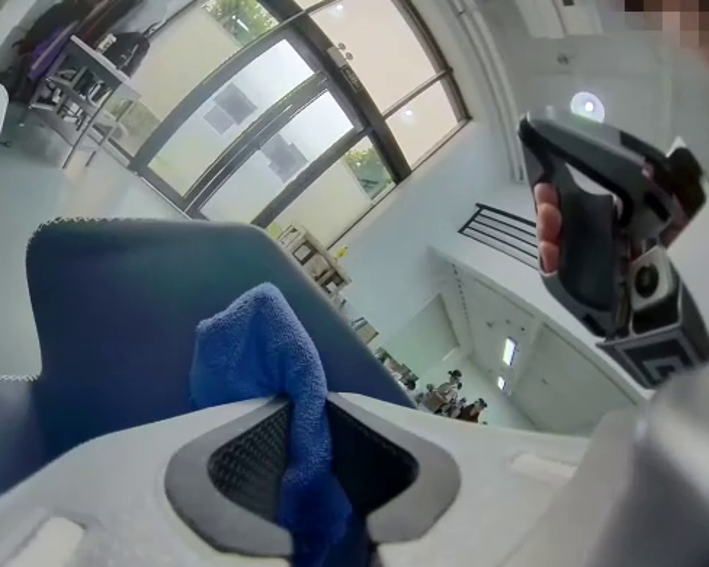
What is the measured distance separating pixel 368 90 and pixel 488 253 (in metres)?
2.759

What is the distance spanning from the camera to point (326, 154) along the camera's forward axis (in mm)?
2449

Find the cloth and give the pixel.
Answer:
(268, 348)

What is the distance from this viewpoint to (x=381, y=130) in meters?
2.589

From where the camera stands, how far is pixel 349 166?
269.4 cm

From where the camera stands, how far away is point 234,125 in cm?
183.4

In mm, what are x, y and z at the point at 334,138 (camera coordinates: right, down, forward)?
(-187, -1799, 2434)

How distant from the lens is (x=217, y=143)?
6.003 feet

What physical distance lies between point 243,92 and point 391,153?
2.007m

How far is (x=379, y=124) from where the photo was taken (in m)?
2.540

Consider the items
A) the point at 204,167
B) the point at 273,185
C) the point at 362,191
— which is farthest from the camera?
the point at 362,191

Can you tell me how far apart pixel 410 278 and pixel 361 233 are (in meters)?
1.336

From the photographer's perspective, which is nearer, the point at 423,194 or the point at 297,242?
the point at 297,242

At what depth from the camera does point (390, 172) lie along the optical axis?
2.980 metres

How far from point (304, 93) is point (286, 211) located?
1.437 meters

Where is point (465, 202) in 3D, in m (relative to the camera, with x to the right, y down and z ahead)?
(1.913, -1.351, 3.521)

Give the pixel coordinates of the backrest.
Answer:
(130, 306)

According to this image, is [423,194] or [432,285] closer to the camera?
[423,194]

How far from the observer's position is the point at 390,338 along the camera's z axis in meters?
4.293
